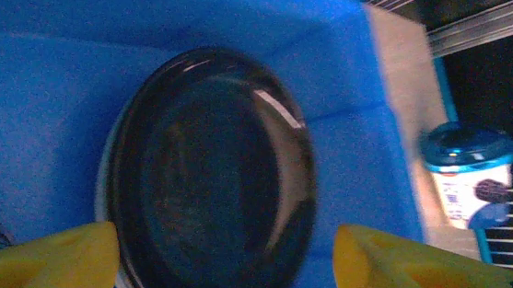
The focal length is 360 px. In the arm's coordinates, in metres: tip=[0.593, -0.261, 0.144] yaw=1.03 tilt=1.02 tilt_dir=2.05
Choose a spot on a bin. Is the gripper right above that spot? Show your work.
Bin: at (36, 75)
Where the gripper would land: (76, 239)
Gap right in the image ~ -0.033 m
Gap up in the image ~ 0.078 m
Image right, in the arm's axes = (cos(yaw), sin(yaw)) = (cos(1.03), sin(1.03)) = (0.515, 0.857)
Image up, in the arm's axes = (-sin(yaw), cos(yaw)) = (-0.857, 0.515)
Move = gap right * image right + gap up * image up = -0.033 * (0.515, 0.857) + 0.078 * (-0.857, 0.515) = (-0.084, 0.012) m
Goal = tip + move = (0.593, -0.261) + (-0.084, 0.012) = (0.509, -0.249) m
Length of the move = sqrt((-0.084)**2 + 0.012**2) = 0.085 m
Lined up (within 0.02 m)? 0.085 >= 0.02, so no
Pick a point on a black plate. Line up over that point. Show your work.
Black plate: at (211, 195)
Where the gripper would land: (76, 239)
Gap right in the image ~ 0.057 m
Gap up in the image ~ 0.023 m
Image right, in the arm's axes = (cos(yaw), sin(yaw)) = (cos(1.03), sin(1.03)) = (0.515, 0.857)
Image up, in the arm's axes = (-sin(yaw), cos(yaw)) = (-0.857, 0.515)
Move = gap right * image right + gap up * image up = 0.057 * (0.515, 0.857) + 0.023 * (-0.857, 0.515) = (0.010, 0.061) m
Goal = tip + move = (0.593, -0.261) + (0.010, 0.061) = (0.603, -0.200) m
Length of the move = sqrt(0.010**2 + 0.061**2) = 0.062 m
Lined up already (within 0.02 m)? 0.062 >= 0.02, so no
